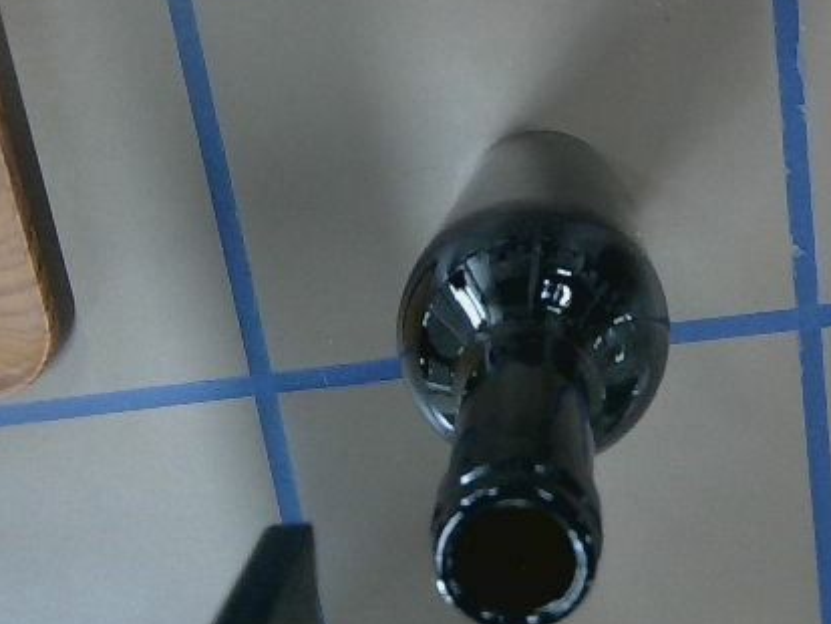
Query: How far is the bottle located at [534, 325] from the end effector fingertips? Tell me briefly.
Result: 6.9 centimeters away.
